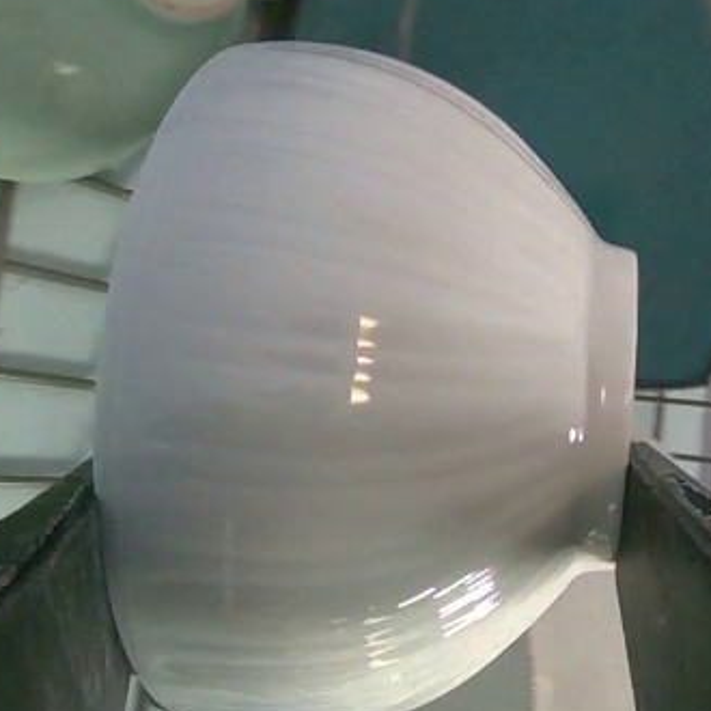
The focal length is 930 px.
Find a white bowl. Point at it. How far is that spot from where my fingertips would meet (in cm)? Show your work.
Where the fingertips would meet: at (390, 457), depth ≈ 14.9 cm
White bowl: at (363, 414), depth ≈ 11.6 cm
Forward = object depth − fingertip depth = 11.6 − 14.9 = -3.3 cm
Right of the fingertips ≈ -0.3 cm
Down from the fingertips ≈ -0.9 cm
Total distance = √(forward² + right² + down²) = √((-3.3)² + (-0.3)² + (-0.9)²) = 3.4 cm
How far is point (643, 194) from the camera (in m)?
0.339
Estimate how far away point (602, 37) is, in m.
0.340
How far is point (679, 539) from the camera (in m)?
0.104
